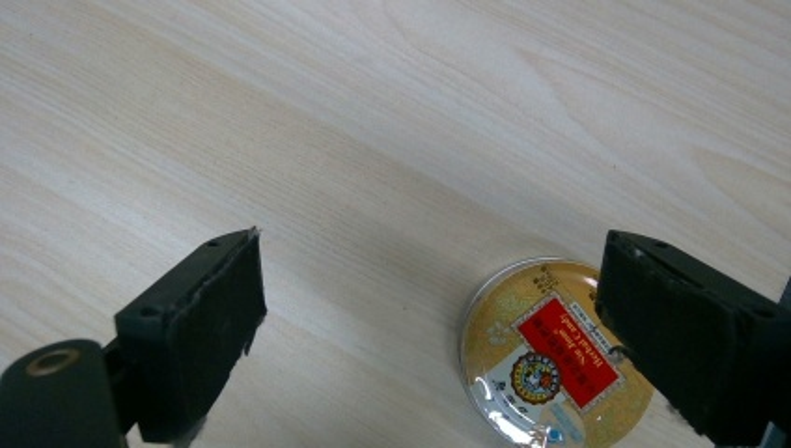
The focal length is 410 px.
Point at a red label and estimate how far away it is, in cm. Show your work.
Location: (551, 331)
Edges: (537, 312), (600, 393)
Apparent span = √((600 - 537)² + (393 - 312)²) = 103 px
Real span ≈ 3.6 cm
Depth = focal length · real span / apparent span = 410 · 3.6 / 103 = 14.3 cm
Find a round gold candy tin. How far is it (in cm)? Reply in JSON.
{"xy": [562, 396], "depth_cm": 14.3}
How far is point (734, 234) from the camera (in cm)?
17.1
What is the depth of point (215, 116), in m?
0.17
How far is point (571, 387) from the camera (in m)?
0.14
